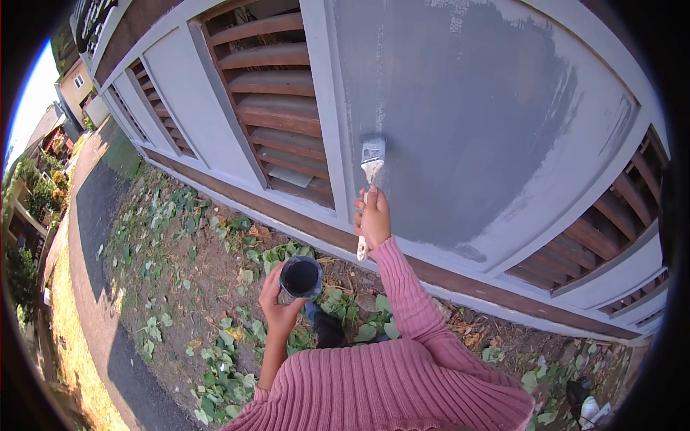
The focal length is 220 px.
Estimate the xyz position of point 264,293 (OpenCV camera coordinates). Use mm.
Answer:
(-123, 126, 333)

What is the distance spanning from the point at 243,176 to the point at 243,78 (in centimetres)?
49.9

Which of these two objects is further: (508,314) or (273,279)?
(508,314)

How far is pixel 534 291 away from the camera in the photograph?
663mm

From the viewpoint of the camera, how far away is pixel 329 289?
1.30 m

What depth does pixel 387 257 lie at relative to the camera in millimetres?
337

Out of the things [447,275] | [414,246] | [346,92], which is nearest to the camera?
[346,92]

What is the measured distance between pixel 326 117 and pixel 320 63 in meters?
0.13

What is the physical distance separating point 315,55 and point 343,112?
14.1cm

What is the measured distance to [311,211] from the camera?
0.93 meters

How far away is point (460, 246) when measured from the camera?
0.64 m

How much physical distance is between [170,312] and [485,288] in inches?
82.92

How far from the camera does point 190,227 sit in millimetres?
1573

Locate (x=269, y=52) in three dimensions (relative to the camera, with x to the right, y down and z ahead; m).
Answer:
(-0.169, -0.397, 0.406)

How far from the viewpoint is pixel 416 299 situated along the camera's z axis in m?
0.33

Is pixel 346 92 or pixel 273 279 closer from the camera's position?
pixel 273 279

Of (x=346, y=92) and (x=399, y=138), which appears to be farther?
(x=399, y=138)

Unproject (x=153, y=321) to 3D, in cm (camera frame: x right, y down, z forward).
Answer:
(-155.5, 87.5, 118.8)

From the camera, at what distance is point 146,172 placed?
6.962 feet

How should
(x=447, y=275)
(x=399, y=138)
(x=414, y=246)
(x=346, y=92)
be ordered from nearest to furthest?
(x=346, y=92) < (x=399, y=138) < (x=414, y=246) < (x=447, y=275)

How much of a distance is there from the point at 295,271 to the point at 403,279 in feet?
0.66

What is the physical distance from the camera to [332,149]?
0.53m

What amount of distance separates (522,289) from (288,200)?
3.723ft
